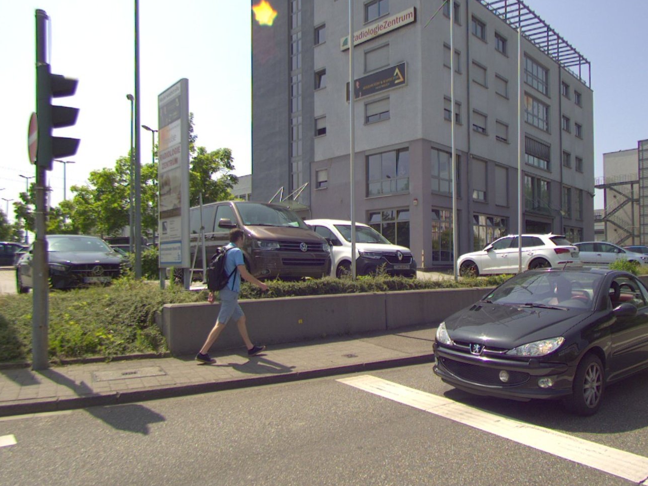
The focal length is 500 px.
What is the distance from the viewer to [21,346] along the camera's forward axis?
628 cm

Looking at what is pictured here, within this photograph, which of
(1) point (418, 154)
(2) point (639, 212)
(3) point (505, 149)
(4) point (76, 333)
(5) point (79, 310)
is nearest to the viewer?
(4) point (76, 333)

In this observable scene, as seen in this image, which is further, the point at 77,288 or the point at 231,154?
the point at 231,154

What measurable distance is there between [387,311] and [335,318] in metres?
1.29

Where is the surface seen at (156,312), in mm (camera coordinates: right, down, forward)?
(-2367, 951, 7208)

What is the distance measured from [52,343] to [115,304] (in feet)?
5.14

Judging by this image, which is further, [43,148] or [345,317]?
[345,317]

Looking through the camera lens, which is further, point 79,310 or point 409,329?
point 409,329

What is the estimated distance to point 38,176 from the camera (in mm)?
6015

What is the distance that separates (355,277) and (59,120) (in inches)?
217

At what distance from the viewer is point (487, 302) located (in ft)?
18.6

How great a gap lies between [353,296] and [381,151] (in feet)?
67.2

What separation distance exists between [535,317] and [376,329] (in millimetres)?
4555

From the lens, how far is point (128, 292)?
351 inches

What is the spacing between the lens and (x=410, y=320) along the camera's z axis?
9.68m

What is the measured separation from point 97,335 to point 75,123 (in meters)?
2.63

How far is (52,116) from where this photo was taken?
5.83 m

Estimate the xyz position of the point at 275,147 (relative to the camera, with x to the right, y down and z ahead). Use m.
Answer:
(-3.33, -6.43, 35.14)

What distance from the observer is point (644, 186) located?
2310 inches

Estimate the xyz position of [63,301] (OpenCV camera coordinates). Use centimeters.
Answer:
(-430, 95, 851)

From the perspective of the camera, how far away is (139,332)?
22.4 ft

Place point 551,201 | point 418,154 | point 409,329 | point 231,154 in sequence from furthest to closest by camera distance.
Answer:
point 551,201, point 418,154, point 231,154, point 409,329

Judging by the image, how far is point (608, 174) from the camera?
6592 centimetres
